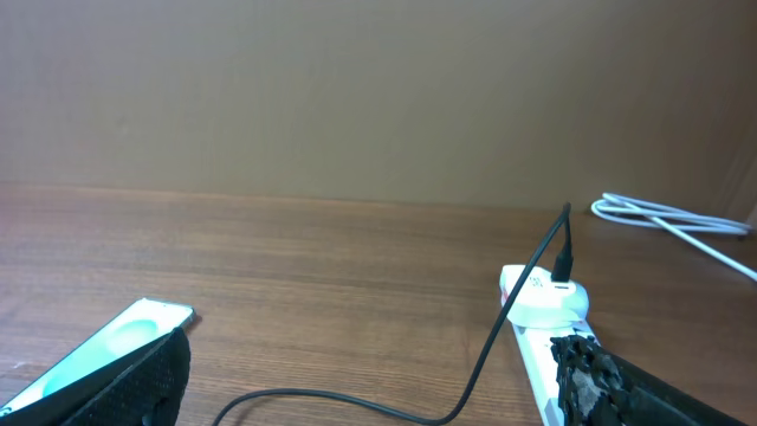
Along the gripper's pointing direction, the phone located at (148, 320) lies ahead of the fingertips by 21.2 centimeters.
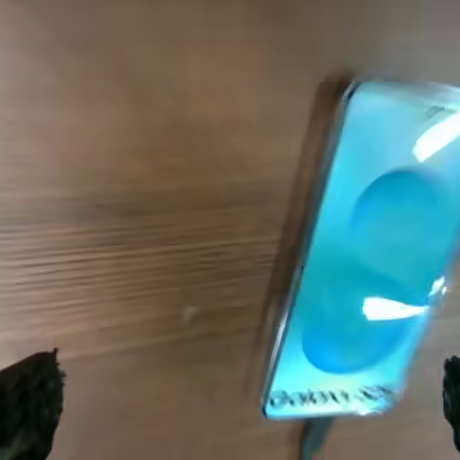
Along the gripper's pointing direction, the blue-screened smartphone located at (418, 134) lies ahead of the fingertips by 6.9 centimeters.
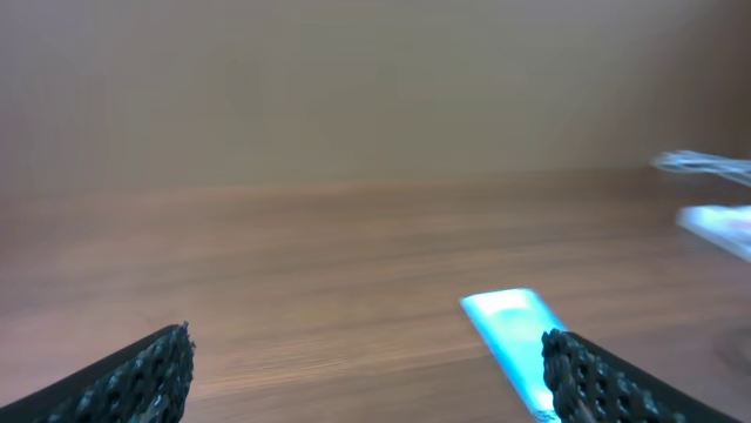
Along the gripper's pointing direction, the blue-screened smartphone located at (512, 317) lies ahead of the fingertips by 20.9 centimeters.
